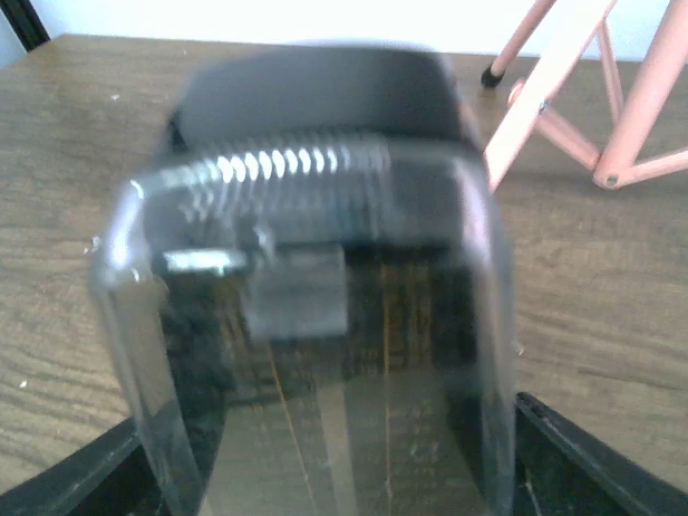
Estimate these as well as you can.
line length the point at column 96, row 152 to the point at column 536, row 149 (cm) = 41
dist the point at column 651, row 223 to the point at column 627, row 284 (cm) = 7
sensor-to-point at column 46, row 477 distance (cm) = 6
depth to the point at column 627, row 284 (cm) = 27
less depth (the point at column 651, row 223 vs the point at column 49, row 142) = point at column 651, row 223
